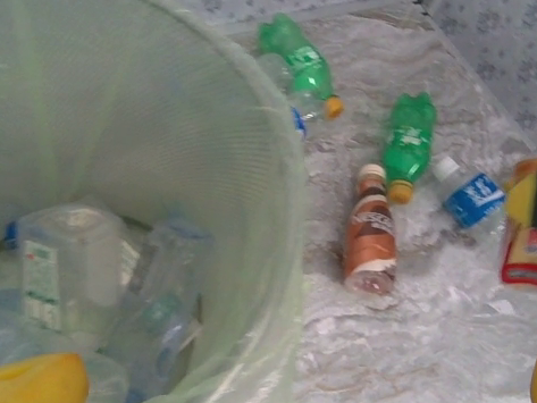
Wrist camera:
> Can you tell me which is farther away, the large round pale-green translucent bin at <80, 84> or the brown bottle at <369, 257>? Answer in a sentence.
Between the large round pale-green translucent bin at <80, 84> and the brown bottle at <369, 257>, the one lying at greater depth is the brown bottle.
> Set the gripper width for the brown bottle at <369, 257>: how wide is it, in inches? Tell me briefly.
Edge to edge, the brown bottle at <369, 257> spans 1.9 inches.
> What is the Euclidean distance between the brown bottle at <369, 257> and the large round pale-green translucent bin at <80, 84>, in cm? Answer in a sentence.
The direct distance between the brown bottle at <369, 257> and the large round pale-green translucent bin at <80, 84> works out to 30.5 centimetres.
